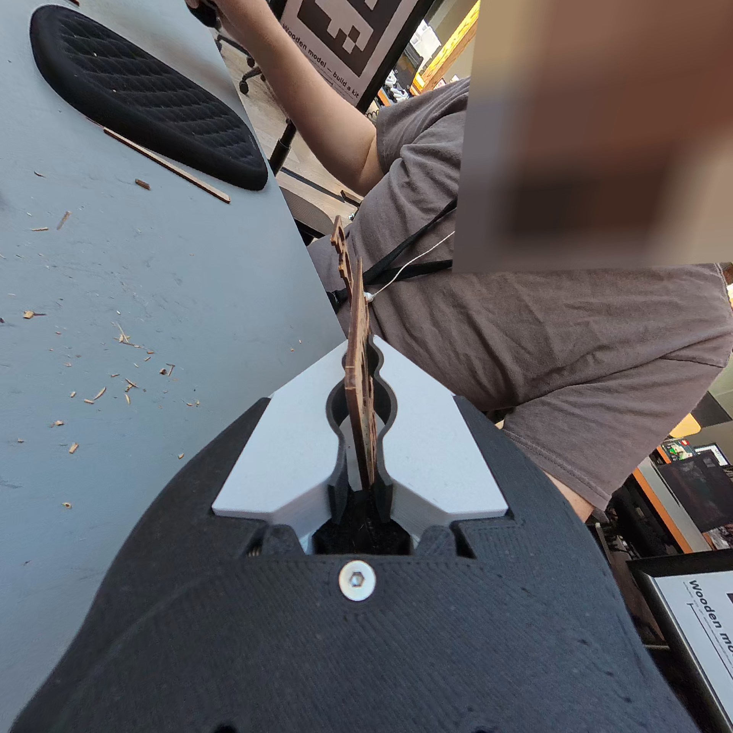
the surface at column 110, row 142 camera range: 23.7 cm.
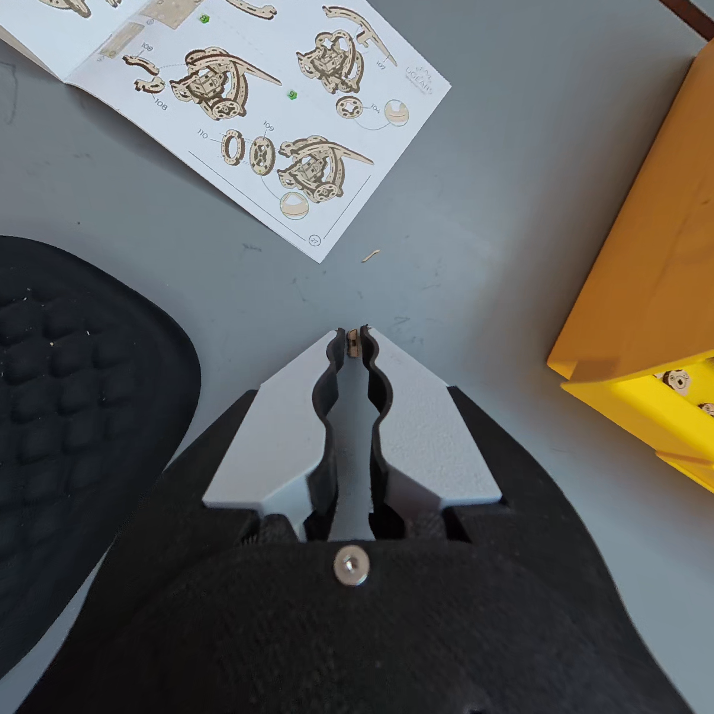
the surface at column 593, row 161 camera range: 19.3 cm.
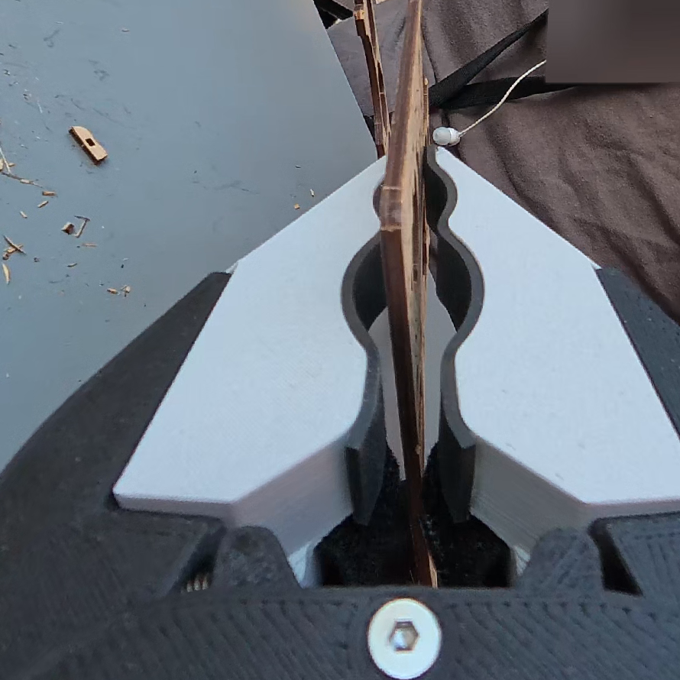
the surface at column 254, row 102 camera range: 29.0 cm.
